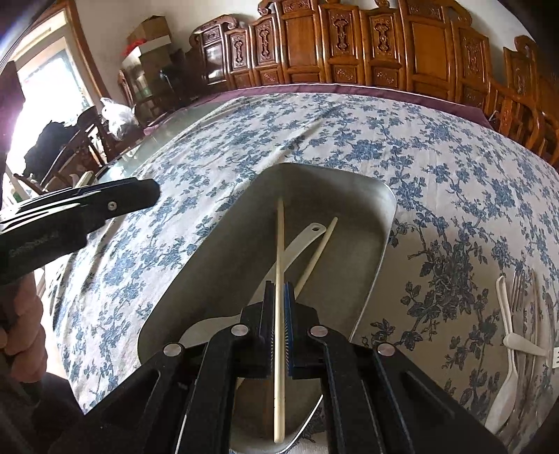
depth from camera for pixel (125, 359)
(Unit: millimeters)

around 156 millimeters

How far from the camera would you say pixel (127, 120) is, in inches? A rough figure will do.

around 49 inches

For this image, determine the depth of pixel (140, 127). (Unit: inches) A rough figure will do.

around 50 inches

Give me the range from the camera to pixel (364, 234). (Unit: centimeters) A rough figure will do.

around 19 centimeters

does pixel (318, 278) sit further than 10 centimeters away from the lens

yep

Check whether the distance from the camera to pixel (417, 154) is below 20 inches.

yep

